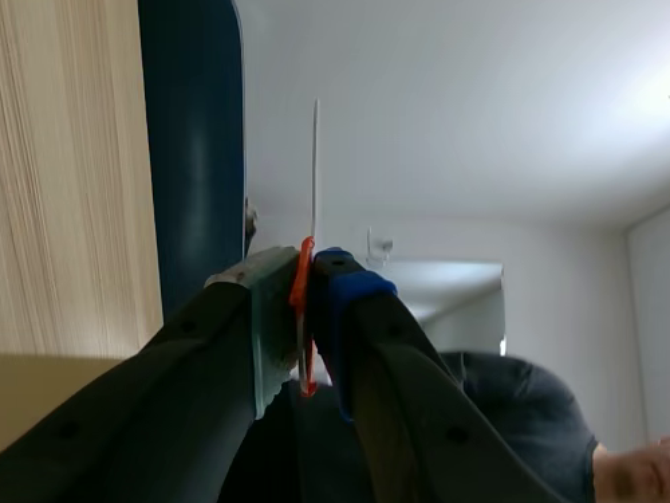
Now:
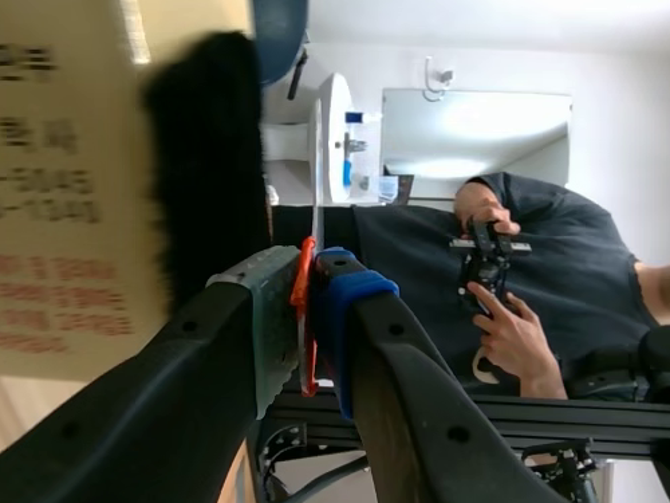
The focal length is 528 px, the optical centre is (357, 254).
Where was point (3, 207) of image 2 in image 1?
out of view
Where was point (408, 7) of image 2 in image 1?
[349, 188]
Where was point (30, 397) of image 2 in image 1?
out of view
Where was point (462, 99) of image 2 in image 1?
[403, 264]
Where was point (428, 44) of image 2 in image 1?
[369, 216]
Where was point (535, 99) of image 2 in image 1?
[470, 265]
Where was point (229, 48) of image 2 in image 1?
moved
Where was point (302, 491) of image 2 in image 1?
out of view
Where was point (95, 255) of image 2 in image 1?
out of view
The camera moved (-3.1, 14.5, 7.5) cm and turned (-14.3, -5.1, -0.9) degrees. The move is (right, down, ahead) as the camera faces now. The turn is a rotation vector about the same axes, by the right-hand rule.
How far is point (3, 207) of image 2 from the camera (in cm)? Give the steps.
In image 1: out of view, so can't triangulate
Depth ≈ 12.7 cm
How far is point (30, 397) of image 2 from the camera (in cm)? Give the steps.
In image 1: out of view, so can't triangulate
Depth ≈ 23.5 cm
